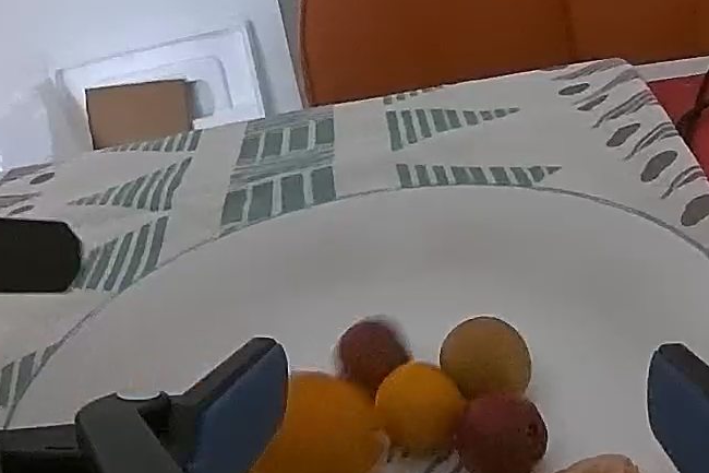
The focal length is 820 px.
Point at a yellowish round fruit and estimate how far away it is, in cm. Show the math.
Location: (485, 357)
Edge pixels: (437, 360), (530, 354)
Size in pixels = sqrt((530 - 437)^2 + (360 - 354)^2) = 93 px
True size: about 2.6 cm
Depth = focal length * true size / size in pixels = 820 * 2.6 / 93 = 22.9 cm
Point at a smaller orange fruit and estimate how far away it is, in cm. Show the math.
Location: (418, 408)
Edge pixels: (404, 453), (430, 365)
Size in pixels = sqrt((430 - 404)^2 + (453 - 365)^2) = 92 px
True size: about 2.5 cm
Depth = focal length * true size / size in pixels = 820 * 2.5 / 92 = 22.3 cm
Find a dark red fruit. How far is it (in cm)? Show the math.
Location: (502, 437)
Edge pixels: (458, 453), (544, 424)
Size in pixels = sqrt((544 - 458)^2 + (453 - 424)^2) = 91 px
True size: about 2.3 cm
Depth = focal length * true size / size in pixels = 820 * 2.3 / 91 = 20.7 cm
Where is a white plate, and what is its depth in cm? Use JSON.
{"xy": [548, 248], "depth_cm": 26.4}
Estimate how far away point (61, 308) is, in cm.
32.0
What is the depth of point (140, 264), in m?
0.35
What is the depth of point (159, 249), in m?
0.36
